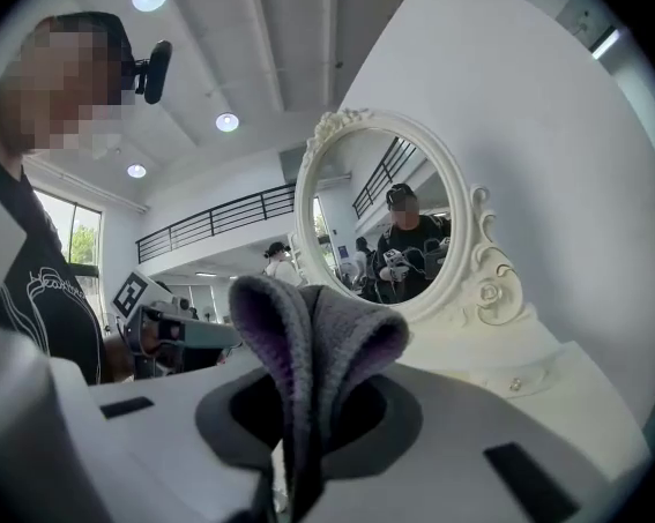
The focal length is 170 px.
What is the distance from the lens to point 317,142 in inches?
21.85

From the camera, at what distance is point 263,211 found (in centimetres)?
413.4

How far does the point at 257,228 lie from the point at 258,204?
67.7 centimetres

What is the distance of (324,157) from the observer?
23.28 inches

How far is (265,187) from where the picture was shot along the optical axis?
4.181 m

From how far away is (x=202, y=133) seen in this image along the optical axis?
11.550 ft

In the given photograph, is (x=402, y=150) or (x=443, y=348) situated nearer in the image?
(x=443, y=348)

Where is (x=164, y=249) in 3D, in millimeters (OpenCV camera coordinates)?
(-4466, -336, 3640)

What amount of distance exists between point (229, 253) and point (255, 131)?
3560 millimetres

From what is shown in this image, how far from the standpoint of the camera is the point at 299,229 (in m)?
0.647

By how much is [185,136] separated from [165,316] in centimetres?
600.7

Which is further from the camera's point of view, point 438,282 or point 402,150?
point 402,150

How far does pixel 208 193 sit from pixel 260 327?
5.363 m

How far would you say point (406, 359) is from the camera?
1.161ft

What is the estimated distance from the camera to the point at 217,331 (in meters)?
0.165

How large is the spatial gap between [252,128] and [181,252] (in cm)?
398.8

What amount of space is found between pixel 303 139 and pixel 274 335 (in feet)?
17.962

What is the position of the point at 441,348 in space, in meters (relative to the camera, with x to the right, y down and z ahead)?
(0.274, 0.202, 0.352)

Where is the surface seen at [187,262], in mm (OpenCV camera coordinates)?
(-3606, 22, 3708)

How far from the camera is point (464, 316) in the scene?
13.86 inches

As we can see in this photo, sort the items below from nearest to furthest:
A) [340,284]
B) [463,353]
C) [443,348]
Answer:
[463,353] < [443,348] < [340,284]

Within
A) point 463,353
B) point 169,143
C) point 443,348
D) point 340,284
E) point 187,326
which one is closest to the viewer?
point 187,326

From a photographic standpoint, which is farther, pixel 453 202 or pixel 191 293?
pixel 191 293
